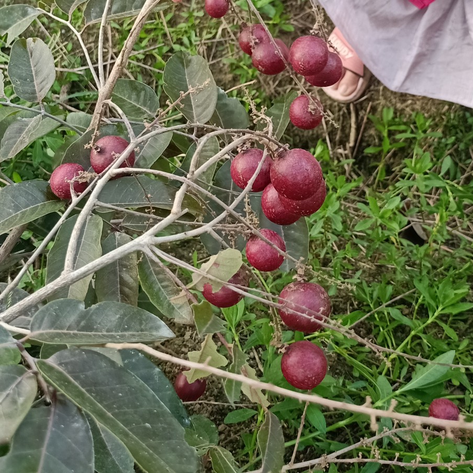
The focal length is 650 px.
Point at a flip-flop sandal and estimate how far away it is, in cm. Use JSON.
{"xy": [348, 66], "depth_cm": 93.9}
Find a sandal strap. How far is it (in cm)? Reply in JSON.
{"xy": [346, 53], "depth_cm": 96.5}
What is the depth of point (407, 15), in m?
0.753
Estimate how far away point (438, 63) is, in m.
0.775
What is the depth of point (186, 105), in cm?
57.5
